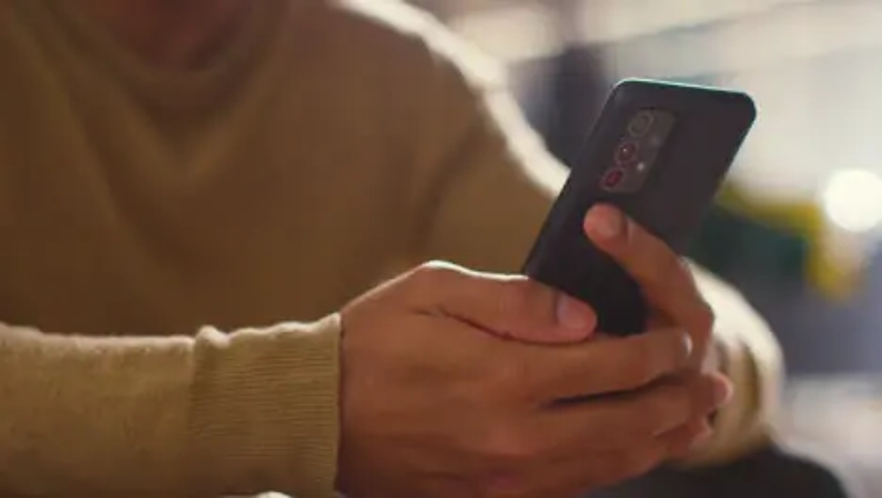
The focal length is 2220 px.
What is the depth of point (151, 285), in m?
1.385
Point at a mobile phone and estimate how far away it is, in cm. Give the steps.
Position in the image: (641, 182)
Endpoints: (568, 293), (707, 87)
Size in the image = sqrt((707 - 568)^2 + (293 - 87)^2) = 249 px
Real size: about 12.5 cm
Distance from the camera = focal length * real size / size in the image = 2220 * 12.5 / 249 = 111.4 cm
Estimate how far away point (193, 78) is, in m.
1.394
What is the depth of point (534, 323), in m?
1.100
